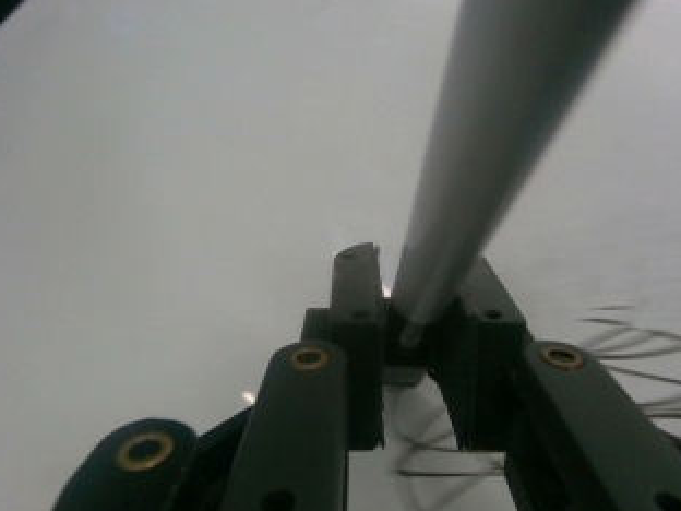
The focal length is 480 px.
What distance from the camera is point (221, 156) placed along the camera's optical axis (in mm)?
180

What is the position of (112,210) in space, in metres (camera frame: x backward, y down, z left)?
(-0.189, -0.017, 0.089)

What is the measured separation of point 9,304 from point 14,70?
150 millimetres

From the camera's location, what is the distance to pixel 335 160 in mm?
159

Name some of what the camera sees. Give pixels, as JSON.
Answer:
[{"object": "grey pen", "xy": [492, 138]}]

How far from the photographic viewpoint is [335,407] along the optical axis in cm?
6.1

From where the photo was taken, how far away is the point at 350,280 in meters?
0.09

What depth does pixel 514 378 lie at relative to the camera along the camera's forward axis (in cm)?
7.4

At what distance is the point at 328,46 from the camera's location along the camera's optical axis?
0.18 metres

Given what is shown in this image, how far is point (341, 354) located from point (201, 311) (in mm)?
91

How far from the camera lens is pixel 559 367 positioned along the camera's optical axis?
67mm

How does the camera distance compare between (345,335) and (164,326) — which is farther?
(164,326)

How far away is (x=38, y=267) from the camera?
0.19 metres

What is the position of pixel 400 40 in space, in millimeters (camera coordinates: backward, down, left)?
(-171, -78, -22)

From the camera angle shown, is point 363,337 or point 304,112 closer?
point 363,337

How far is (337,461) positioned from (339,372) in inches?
0.66

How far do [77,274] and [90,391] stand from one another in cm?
4.8

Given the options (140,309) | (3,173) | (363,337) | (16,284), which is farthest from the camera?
(3,173)
